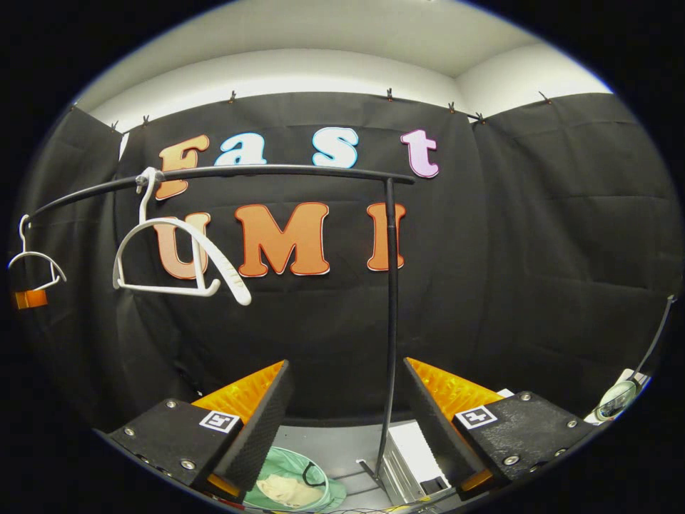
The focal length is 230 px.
viewer distance to the rail near 284,170:
33 cm
lens-to-surface at 286,351 distance:
89 cm
distance camera to the surface at 292,320:
89 cm
farther from lens, the surface at 474,174 or the surface at 255,136:
the surface at 474,174
Euclidean distance the surface at 292,320 to the rail near 284,170:
73 cm
depth reading for the surface at 346,131:
90 cm
camera-to-surface at 235,103 distance:
80 cm
